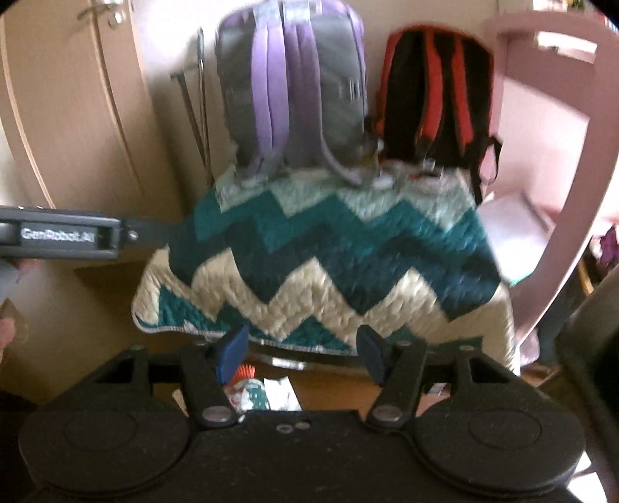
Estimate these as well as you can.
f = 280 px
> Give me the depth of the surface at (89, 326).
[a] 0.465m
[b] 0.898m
b
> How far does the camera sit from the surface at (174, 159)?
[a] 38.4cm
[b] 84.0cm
b
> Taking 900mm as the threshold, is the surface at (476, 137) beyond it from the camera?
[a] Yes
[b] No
b
